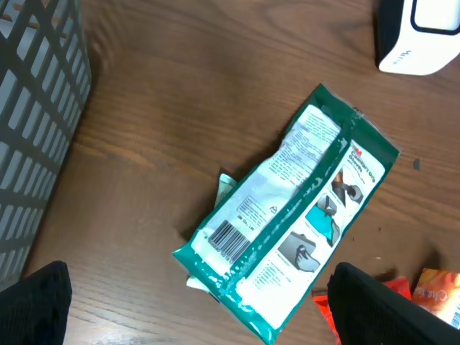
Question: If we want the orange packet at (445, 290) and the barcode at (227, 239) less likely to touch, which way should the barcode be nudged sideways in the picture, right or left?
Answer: left

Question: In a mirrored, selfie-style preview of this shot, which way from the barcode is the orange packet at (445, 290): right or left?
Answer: left

